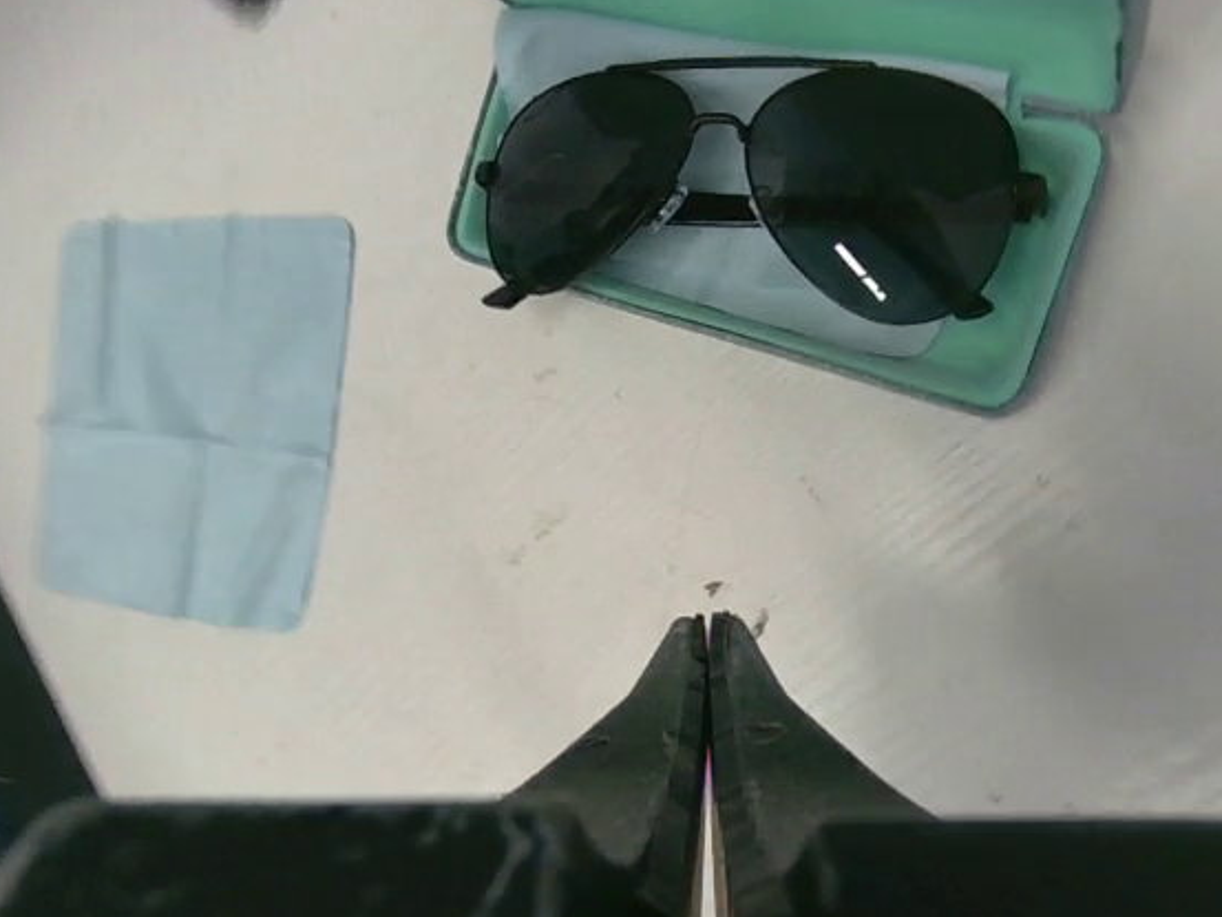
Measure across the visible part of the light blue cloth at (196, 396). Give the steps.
True size: about 13.2 cm
Opposite edges: (178, 614), (211, 220)
Apparent size = sqrt((211 - 178)^2 + (614 - 220)^2) = 395 px
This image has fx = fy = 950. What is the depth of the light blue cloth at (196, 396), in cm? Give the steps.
Distance = focal length * true size / apparent size = 950 * 13.2 / 395 = 31.7 cm
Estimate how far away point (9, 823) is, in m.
0.348
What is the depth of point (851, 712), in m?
0.237
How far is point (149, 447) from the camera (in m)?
0.324
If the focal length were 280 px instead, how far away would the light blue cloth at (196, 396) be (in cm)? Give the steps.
Distance = focal length * true size / apparent size = 280 * 13.2 / 395 = 9.4 cm
